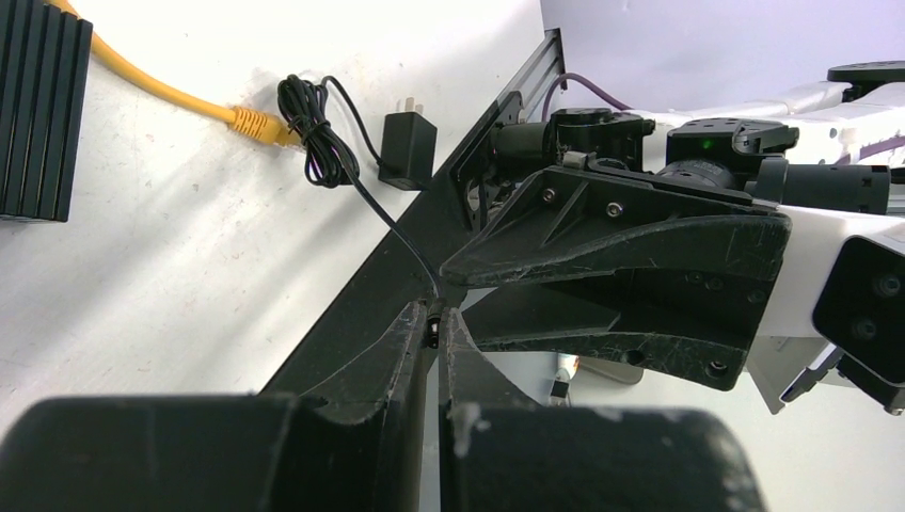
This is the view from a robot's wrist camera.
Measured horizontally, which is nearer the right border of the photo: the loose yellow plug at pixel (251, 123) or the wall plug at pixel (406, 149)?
the wall plug
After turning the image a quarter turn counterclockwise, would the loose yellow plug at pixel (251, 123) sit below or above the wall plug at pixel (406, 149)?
below
